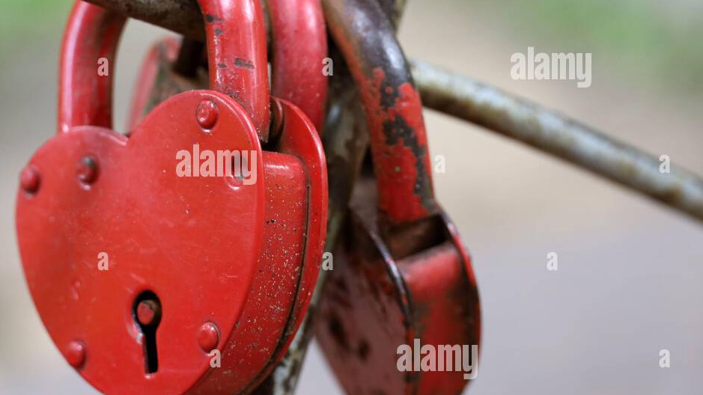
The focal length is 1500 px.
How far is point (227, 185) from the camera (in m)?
0.27
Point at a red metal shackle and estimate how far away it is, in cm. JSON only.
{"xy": [382, 103], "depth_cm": 30.4}
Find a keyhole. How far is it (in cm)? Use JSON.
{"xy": [148, 326], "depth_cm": 28.9}
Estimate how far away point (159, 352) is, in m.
0.28
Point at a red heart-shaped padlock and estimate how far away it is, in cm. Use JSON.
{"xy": [177, 205], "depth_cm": 28.0}
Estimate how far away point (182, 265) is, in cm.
28.0
